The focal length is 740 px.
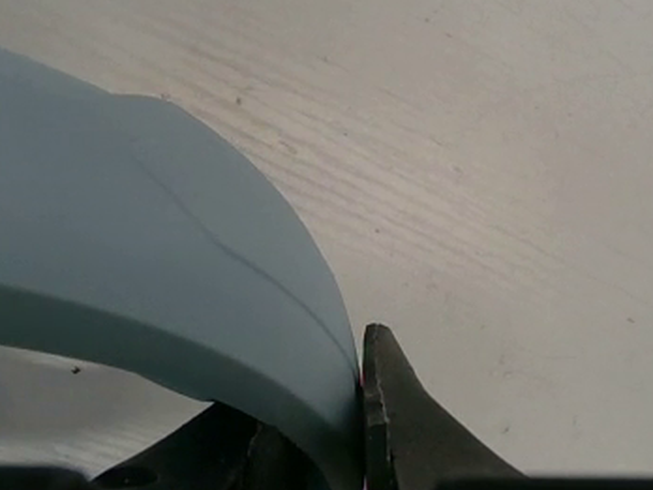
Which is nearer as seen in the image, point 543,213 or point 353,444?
point 353,444

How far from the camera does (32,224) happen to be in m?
0.070

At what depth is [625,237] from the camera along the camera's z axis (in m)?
0.291

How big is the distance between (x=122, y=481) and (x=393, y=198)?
205mm

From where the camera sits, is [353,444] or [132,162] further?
[353,444]

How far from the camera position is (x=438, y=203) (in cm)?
27.5

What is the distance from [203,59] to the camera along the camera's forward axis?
0.253m

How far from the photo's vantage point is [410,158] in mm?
271

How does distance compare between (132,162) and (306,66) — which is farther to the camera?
(306,66)

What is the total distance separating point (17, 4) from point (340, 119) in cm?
11.1

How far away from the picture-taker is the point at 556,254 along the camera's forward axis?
286 mm

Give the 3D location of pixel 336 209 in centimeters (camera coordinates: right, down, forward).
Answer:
(0.4, -1.3, 26.8)

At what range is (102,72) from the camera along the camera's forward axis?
248 mm

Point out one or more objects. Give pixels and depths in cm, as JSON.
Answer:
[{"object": "table", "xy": [614, 85], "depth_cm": 28.2}]

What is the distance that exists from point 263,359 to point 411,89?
7.85 inches

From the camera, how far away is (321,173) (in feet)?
0.870

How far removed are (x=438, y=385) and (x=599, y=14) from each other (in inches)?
6.15

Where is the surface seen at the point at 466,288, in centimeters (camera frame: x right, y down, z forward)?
(5.4, 1.7, 28.1)
